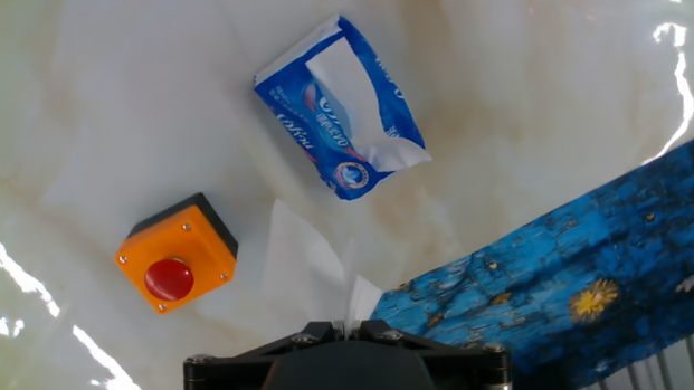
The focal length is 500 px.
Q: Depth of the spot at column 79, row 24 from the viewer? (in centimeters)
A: About 42.3 cm.
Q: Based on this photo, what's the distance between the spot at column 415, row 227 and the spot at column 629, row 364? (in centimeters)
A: About 35.7 cm.
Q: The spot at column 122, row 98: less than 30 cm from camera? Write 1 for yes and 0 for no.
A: 0
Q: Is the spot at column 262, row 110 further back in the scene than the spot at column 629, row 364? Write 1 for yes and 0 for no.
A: 0
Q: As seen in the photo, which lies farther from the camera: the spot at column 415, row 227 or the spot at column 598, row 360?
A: The spot at column 598, row 360.
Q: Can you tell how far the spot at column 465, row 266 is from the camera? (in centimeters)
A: About 55.8 cm.
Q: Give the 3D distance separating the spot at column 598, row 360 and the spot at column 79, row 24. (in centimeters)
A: About 67.5 cm.
